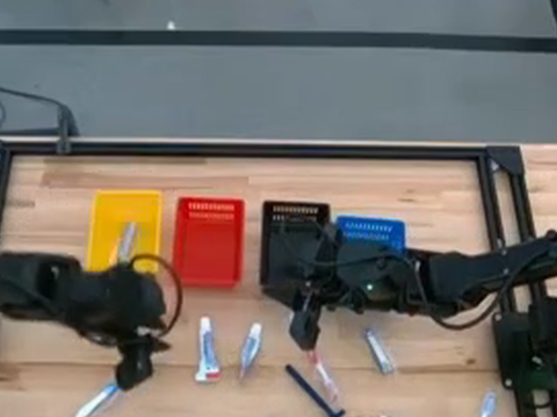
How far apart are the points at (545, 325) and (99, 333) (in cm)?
60.0
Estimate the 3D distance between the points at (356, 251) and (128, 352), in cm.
32.2
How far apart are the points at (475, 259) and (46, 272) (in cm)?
51.4
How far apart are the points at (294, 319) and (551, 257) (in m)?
0.317
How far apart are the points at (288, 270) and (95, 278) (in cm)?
31.7
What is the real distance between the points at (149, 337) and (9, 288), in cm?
21.4
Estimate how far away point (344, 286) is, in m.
0.861
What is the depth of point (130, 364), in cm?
84.8
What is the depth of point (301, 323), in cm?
85.8
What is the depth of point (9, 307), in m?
0.758
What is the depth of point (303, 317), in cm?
86.2
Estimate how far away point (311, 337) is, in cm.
86.8
